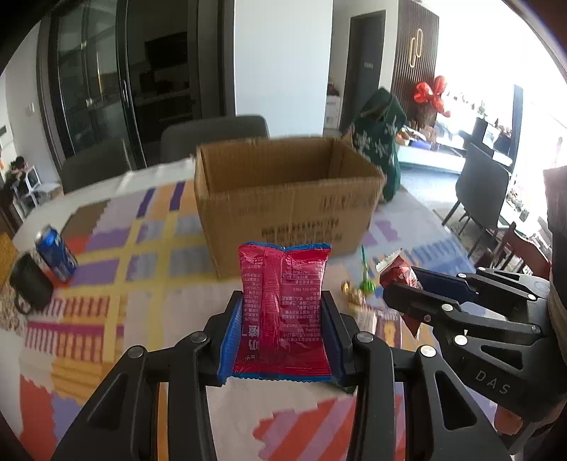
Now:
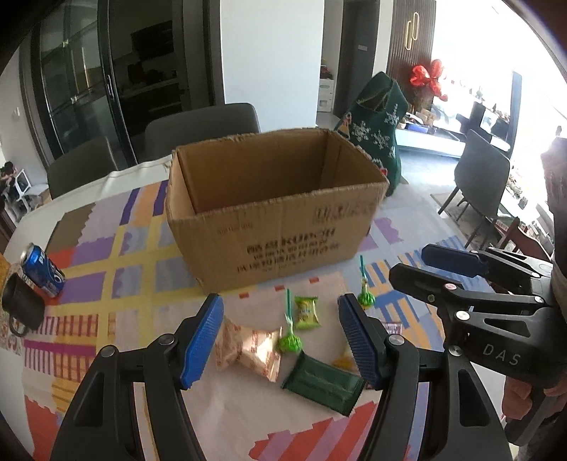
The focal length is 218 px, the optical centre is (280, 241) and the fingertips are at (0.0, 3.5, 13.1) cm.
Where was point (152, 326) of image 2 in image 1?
[164, 308]
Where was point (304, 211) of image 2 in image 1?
[312, 199]
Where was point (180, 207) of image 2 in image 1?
[205, 191]
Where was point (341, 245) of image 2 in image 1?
[344, 236]
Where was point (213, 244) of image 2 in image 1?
[234, 223]
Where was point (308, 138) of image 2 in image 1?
[316, 143]
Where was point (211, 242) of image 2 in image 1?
[232, 221]
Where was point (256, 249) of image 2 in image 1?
[269, 232]
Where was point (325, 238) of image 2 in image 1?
[330, 228]
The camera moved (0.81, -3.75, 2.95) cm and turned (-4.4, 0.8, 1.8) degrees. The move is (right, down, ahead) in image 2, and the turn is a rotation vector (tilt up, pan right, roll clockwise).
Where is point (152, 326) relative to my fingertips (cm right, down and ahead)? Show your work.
Match in image 1: (164, 308)
Lens distortion: too large to triangulate
Depth by eye ≈ 24.3 cm
Right of the camera ≈ -17.5 cm
Down from the camera ≈ 11.7 cm
Offset = (right, down, depth) - fingertips = (-17.5, 11.7, 24.3) - (0.0, 3.5, 13.1) = (-17.5, 8.2, 11.2) cm
Between the fingers? no
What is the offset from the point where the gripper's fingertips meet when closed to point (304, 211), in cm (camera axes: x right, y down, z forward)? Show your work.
Match in image 1: (312, 199)
Lens distortion: small
With the camera's turn undone = (312, 199) rotated by (4.4, -0.8, -1.8) degrees = (308, 180)
Disparity in y = 180 - 211 = -31 px
Pixels from centre = 180 - 241 = -61 px
Depth = (focal length * move down - pixels from centre * move ahead) / disparity = (218 * (-3.75) - (-61) * 2.95) / (-31) = (-817.5 - (-179.95)) / (-31) = -637.55 / (-31) = 20.6 cm
Right of the camera = (x - centre x) * depth / focal length = (304 - 280) * 20.6 / 218 = 2.3 cm
Down from the camera = (y - centre y) * depth / focal length = (211 - 241) * 20.6 / 218 = -2.8 cm
Offset = (right, down, depth) - fingertips = (2.3, -2.8, 20.6) - (0.0, 3.5, 13.1) = (2.3, -6.3, 7.5) cm
Between the fingers? no
